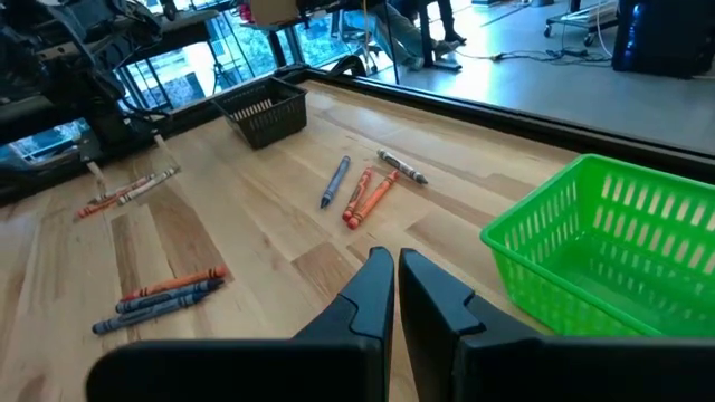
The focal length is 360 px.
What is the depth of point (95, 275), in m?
0.35
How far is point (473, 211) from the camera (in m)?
0.31
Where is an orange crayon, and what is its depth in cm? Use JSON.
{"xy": [359, 217], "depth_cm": 33.0}
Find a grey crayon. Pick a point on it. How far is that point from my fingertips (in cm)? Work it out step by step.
Where the fingertips would meet: pixel (399, 263), depth ≈ 10.9 cm
Grey crayon: pixel (125, 319), depth ≈ 29.0 cm
Ahead = object depth − fingertip depth = 29.0 − 10.9 = 18.1 cm
Right of the fingertips ≈ -20.3 cm
Down from the fingertips ≈ 7.7 cm
Total distance = √(ahead² + right² + down²) = √(18.1² + (-20.3)² + 7.7²) = 28.3 cm
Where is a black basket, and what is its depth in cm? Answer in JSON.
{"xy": [276, 115], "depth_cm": 50.0}
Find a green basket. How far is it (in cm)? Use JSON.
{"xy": [601, 243], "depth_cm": 25.0}
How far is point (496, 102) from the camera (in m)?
2.48
